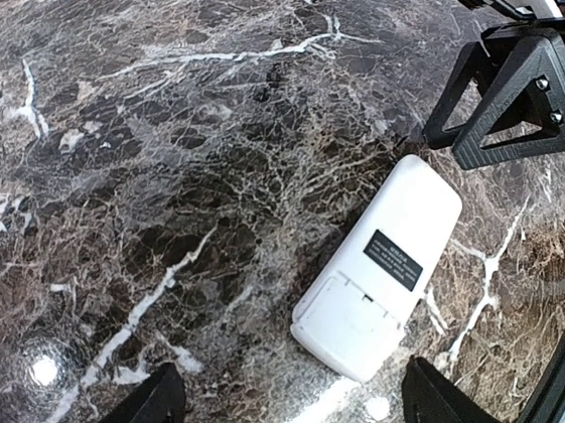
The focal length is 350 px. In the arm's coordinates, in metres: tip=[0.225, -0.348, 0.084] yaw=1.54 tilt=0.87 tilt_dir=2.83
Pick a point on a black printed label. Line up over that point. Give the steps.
Black printed label: at (381, 248)
Spot straight below the gripper: (248, 363)
Error right in the picture ≈ 0.066 m
Error up in the picture ≈ 0.058 m
Picture right, in the arm's axes = (cos(yaw), sin(yaw)) = (cos(1.54), sin(1.54)) = (0.031, 1.000)
Picture up, in the arm's axes = (-sin(yaw), cos(yaw)) = (-1.000, 0.031)
Move = error right · picture right + error up · picture up = 0.066 · (0.031, 1.000) + 0.058 · (-1.000, 0.031) = (-0.056, 0.068) m
Goal = tip + move = (0.225, -0.348) + (-0.056, 0.068) = (0.169, -0.280) m
Distance to move = √((-0.056)² + 0.068²) = 0.088 m
Lined up before the move (within 0.02 m)? 0.088 ≥ 0.02, so no
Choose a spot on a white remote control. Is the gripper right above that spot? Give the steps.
White remote control: at (351, 316)
Spot straight below the gripper: (248, 363)
Error right in the picture ≈ 0.047 m
Error up in the picture ≈ 0.022 m
Picture right, in the arm's axes = (cos(yaw), sin(yaw)) = (cos(1.54), sin(1.54)) = (0.031, 1.000)
Picture up, in the arm's axes = (-sin(yaw), cos(yaw)) = (-1.000, 0.031)
Move = error right · picture right + error up · picture up = 0.047 · (0.031, 1.000) + 0.022 · (-1.000, 0.031) = (-0.021, 0.048) m
Goal = tip + move = (0.225, -0.348) + (-0.021, 0.048) = (0.204, -0.300) m
Distance to move = √((-0.021)² + 0.048²) = 0.052 m
Lined up (within 0.02 m)? 0.052 ≥ 0.02, so no
